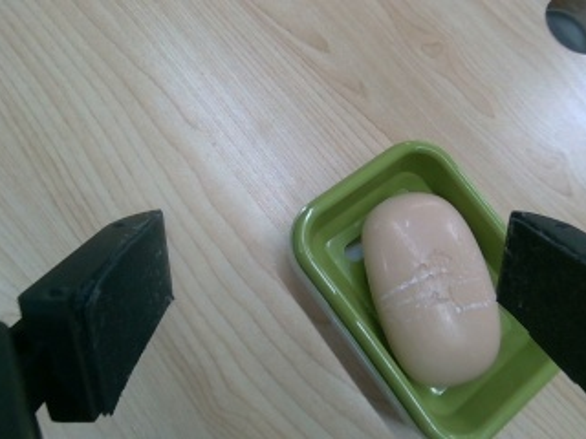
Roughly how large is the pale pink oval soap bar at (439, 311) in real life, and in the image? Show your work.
Physical size ≈ 8.9 cm
Endpoints: (401, 196), (462, 380)
Size in pixels = √((462 − 401)² + (380 − 196)²) = 194 px
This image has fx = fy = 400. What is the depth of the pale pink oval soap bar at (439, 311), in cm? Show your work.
Distance = focal length × physical size ÷ size in pixels = 400 × 8.9 ÷ 194 = 18.4 cm
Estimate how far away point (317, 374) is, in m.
0.20
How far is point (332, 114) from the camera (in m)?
0.24
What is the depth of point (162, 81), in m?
0.23
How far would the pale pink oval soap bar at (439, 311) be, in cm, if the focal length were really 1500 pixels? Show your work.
Distance = focal length × physical size ÷ size in pixels = 1500 × 8.9 ÷ 194 = 68.8 cm
